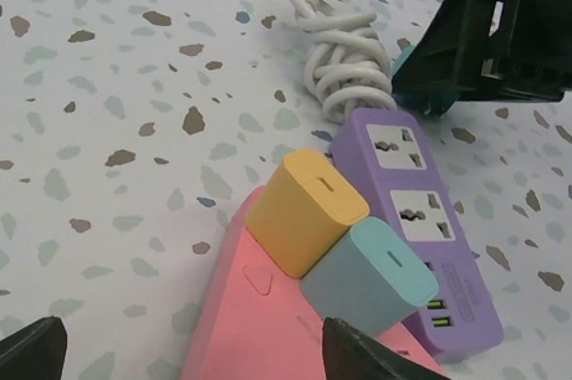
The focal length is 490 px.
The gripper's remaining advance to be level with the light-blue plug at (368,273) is 41 millimetres.
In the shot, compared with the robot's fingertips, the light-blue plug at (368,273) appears higher.
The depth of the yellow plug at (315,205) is 201 millimetres.
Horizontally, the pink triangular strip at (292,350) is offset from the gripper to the right.
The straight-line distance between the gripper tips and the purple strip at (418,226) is 175 millimetres.
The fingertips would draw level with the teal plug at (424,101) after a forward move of 237 millimetres.
